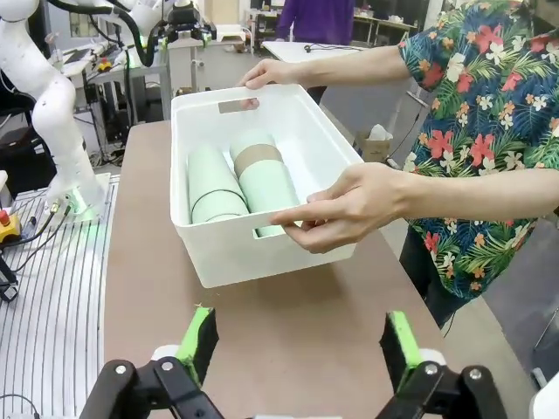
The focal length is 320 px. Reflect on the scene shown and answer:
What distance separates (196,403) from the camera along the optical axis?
0.079 meters

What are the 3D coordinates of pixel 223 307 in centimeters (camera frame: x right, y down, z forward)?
(-10.0, 15.6, 53.7)

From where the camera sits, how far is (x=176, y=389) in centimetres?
8.5

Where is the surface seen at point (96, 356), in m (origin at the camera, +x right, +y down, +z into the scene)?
(-0.402, 0.300, 0.561)

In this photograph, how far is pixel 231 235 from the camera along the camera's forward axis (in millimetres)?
383

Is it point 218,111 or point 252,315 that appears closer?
point 252,315

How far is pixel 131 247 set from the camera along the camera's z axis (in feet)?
2.034

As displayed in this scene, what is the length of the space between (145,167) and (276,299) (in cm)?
55.2

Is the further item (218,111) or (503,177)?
(218,111)

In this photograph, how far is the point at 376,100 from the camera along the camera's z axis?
3058 mm

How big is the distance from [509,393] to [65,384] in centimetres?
195.3

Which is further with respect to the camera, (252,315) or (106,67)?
(106,67)

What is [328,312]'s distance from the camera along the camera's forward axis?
545 mm

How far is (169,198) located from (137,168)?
0.187m

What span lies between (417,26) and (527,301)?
232.31 inches

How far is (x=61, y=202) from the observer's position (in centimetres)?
81.6

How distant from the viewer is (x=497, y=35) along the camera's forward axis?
0.413m
